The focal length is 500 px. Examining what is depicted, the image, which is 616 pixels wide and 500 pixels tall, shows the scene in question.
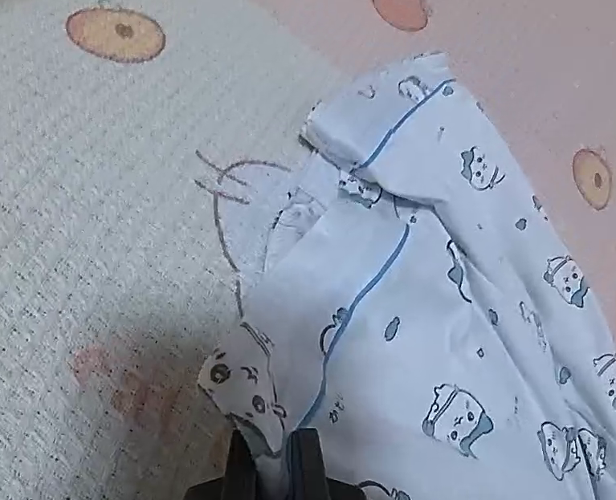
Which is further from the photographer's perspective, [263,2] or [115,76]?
[263,2]

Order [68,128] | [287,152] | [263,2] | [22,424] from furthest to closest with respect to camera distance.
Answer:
[263,2] → [287,152] → [68,128] → [22,424]

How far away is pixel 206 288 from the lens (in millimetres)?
182

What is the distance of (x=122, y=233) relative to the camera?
6.87 inches

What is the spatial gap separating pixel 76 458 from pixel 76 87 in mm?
160

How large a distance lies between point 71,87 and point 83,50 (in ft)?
0.10

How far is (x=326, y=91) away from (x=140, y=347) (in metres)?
0.21

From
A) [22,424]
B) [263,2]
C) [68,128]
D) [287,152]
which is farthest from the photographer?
[263,2]

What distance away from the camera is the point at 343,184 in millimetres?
250

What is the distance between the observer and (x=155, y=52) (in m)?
0.24

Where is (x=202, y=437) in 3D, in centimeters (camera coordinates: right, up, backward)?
(-3.4, -6.1, -15.0)

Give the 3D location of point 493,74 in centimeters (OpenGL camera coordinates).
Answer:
(16.9, 16.3, -41.1)

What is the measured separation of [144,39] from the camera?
0.793ft

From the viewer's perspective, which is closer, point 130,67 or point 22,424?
point 22,424

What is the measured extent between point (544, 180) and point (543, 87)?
3.69 inches

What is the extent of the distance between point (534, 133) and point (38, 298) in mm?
411

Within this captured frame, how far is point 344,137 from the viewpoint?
253 millimetres

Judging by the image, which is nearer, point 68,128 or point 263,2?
point 68,128

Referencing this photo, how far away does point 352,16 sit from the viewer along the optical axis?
38.1 centimetres

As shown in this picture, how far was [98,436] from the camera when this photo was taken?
13.2 centimetres

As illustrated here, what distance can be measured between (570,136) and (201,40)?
339 mm

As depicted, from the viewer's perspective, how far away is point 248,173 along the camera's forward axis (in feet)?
0.74

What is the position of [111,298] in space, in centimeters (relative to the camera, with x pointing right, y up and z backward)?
(-6.7, -1.6, -15.8)
